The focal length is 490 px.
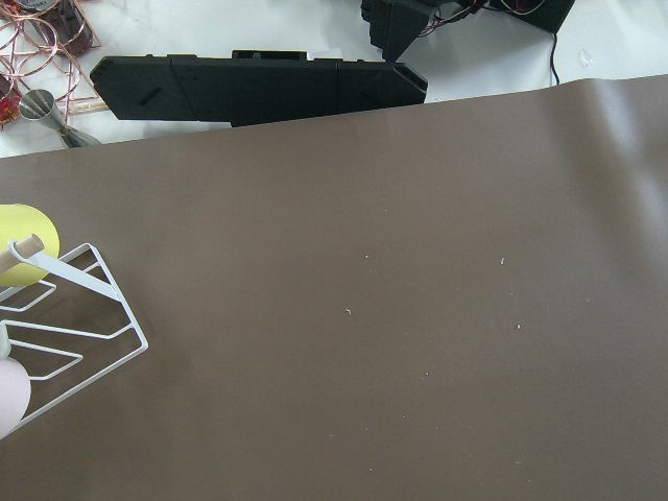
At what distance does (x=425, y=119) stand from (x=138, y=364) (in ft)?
1.368

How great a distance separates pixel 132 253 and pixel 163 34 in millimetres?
383

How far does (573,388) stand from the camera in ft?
1.613

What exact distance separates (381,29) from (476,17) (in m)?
0.176

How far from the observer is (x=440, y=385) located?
0.491 metres

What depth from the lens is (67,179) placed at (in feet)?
1.793

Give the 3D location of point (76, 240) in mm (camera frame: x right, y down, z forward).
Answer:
(-280, -14, 528)

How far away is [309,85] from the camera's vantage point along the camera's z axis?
0.562 meters

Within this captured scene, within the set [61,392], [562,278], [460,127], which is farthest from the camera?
[460,127]

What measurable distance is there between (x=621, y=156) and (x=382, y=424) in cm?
41.1

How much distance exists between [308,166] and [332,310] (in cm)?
16.8

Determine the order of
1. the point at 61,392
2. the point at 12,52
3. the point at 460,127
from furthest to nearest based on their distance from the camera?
the point at 12,52 → the point at 460,127 → the point at 61,392

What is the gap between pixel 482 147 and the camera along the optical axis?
56.5 centimetres

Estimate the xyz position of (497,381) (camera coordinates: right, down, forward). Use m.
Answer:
(0.165, 0.130, 0.493)

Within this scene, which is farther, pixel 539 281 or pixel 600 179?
pixel 600 179

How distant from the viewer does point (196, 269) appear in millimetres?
520

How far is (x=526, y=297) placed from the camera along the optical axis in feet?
1.695

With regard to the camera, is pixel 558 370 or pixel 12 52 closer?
pixel 558 370

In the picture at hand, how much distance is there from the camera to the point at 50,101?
0.568 metres

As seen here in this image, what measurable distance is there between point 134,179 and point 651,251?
581 mm

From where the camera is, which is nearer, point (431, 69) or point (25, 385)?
point (25, 385)

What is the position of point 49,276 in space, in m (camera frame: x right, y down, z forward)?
(-0.302, 0.024, 0.513)

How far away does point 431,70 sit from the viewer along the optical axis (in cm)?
71.2
